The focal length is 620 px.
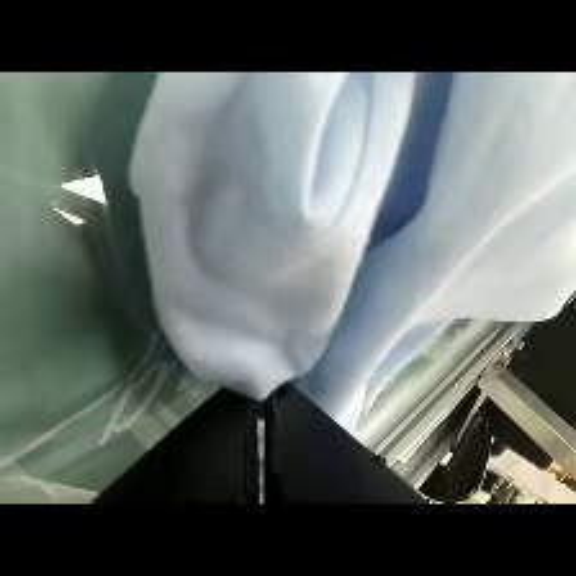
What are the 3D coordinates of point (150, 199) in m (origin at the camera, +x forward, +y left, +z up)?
(0.110, 0.021, 0.017)

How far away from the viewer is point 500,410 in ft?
1.774

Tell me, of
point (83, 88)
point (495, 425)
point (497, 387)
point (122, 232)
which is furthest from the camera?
point (495, 425)

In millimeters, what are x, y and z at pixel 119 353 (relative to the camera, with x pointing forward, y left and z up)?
(128, 31, -12)

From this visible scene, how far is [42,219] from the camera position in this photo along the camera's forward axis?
97mm

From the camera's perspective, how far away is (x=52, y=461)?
13.2 cm

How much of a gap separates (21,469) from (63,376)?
0.023 metres

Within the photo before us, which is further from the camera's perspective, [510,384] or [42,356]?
[510,384]

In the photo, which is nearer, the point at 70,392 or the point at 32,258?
the point at 32,258

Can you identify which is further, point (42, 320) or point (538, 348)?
point (538, 348)

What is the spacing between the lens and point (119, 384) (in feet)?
0.437

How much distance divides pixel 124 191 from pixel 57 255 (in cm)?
1.6

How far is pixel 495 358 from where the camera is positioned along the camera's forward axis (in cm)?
47.6

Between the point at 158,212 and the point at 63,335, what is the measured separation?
2.9cm

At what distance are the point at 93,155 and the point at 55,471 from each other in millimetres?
74

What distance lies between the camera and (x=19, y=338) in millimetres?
106

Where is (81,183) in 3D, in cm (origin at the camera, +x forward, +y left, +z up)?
(9.8, 3.0, 1.8)

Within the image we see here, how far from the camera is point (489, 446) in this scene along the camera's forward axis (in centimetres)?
56.9

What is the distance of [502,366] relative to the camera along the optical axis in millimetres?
489

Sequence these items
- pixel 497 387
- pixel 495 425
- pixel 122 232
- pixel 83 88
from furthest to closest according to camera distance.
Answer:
pixel 495 425 > pixel 497 387 > pixel 122 232 > pixel 83 88

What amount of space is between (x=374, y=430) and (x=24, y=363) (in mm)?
266

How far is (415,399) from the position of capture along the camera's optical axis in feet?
1.264
